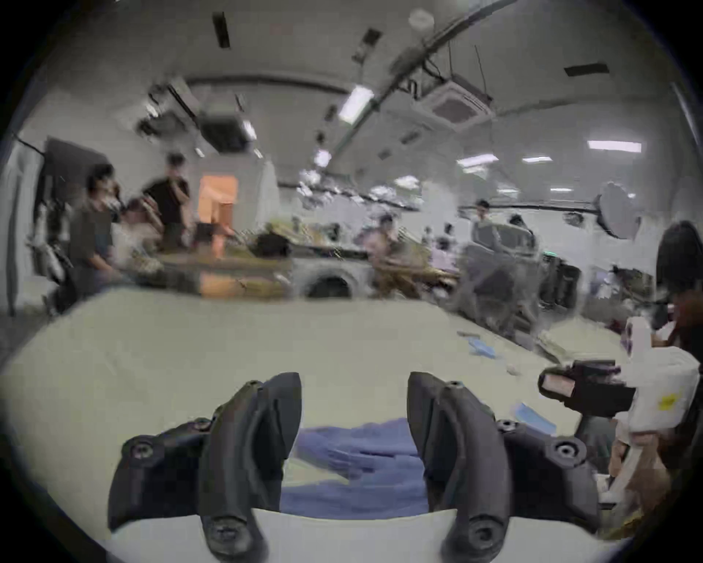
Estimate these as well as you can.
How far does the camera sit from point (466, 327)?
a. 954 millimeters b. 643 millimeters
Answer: a
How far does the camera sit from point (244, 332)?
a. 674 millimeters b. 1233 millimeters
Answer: a
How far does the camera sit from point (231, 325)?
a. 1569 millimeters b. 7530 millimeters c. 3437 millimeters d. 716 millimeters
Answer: d
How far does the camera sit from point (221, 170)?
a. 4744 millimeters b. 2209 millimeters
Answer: a
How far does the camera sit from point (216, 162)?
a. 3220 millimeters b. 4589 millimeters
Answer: b
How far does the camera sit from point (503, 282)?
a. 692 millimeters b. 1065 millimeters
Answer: b
